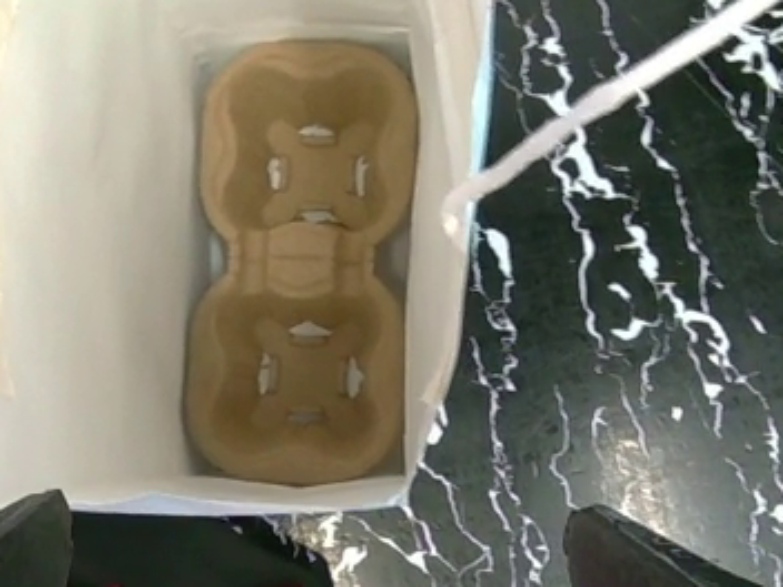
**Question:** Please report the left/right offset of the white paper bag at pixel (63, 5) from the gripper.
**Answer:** Left 0.088m.

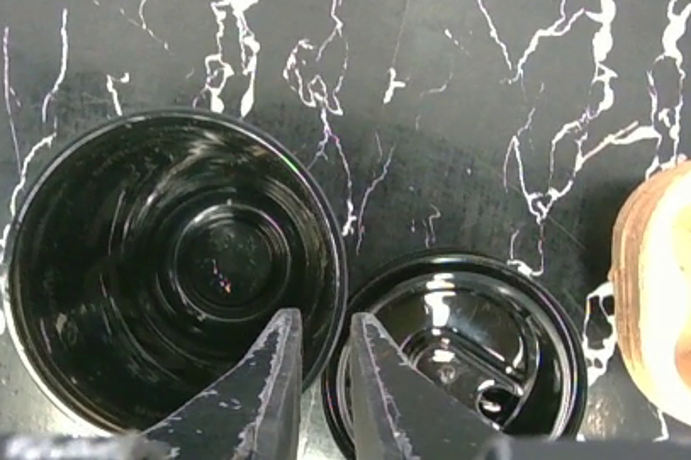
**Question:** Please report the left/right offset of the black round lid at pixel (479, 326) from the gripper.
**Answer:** Right 0.054m.

